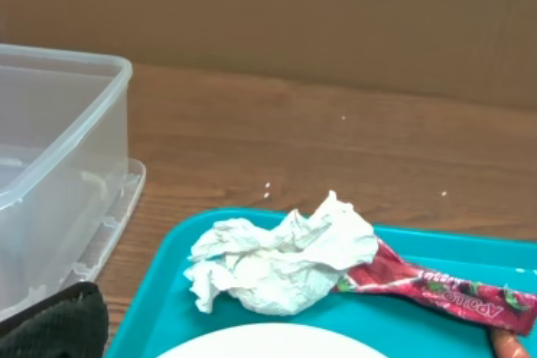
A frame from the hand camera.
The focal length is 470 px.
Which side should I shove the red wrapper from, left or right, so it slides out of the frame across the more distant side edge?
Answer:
right
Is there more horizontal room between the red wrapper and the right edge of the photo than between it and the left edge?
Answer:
no
